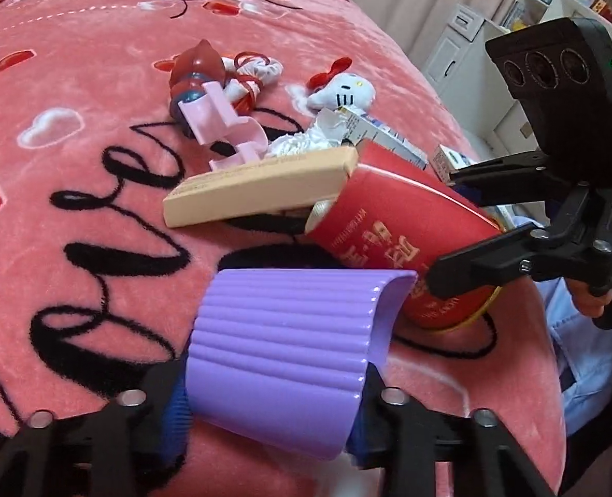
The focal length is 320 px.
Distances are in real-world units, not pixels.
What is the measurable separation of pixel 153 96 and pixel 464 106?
1.999 meters

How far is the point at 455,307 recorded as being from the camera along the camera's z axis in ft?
0.414

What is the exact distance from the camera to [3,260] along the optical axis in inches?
3.98

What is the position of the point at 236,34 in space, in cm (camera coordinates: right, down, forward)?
(-7.1, -25.3, 30.7)

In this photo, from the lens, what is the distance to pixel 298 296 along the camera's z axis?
87 mm

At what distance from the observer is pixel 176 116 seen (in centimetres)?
17.7

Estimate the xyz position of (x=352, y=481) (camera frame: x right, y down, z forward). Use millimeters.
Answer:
(23, 95, 105)

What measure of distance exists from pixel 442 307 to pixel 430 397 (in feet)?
0.162

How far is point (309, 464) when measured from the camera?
4.14 inches

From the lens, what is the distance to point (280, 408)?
0.074m

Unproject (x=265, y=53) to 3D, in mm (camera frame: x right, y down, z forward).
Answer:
(-35, -203, 285)

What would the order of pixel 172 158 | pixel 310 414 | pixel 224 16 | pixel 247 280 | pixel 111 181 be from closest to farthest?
pixel 310 414, pixel 247 280, pixel 111 181, pixel 172 158, pixel 224 16

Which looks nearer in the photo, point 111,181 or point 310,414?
point 310,414

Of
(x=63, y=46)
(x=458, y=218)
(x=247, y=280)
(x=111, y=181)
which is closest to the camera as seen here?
(x=247, y=280)

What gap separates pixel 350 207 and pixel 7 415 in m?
0.162

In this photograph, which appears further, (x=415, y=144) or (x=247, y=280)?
(x=415, y=144)

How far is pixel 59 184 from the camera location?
0.134 meters

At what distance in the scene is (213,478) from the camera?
91 mm

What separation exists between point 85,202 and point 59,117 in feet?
0.312

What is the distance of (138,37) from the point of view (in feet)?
0.832

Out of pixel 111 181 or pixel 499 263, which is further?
pixel 111 181

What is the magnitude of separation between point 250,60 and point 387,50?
355 millimetres

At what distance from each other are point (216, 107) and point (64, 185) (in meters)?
0.094
